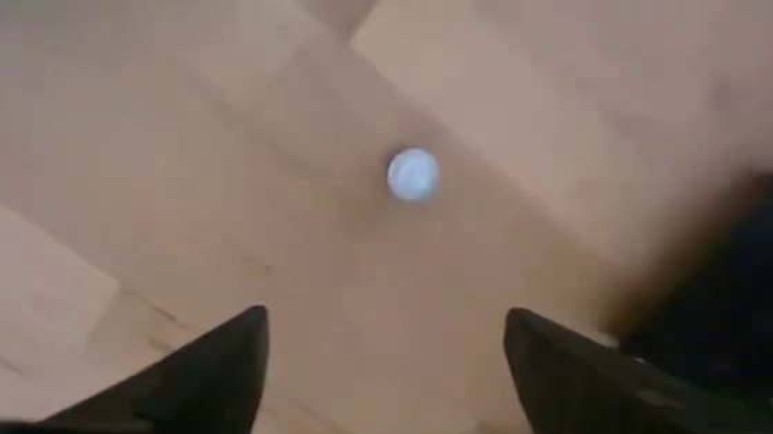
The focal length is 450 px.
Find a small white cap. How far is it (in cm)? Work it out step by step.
Location: (412, 174)
Edge pixels: (386, 174), (439, 174)
Size in the image = 439 − 386 = 53 px
Physical size ≈ 2.0 cm
Distance from the camera = focal length × physical size / size in the image = 450 × 2.0 / 53 = 17.0 cm
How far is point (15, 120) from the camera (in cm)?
18.9
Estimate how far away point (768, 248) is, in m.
0.184
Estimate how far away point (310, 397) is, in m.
0.222
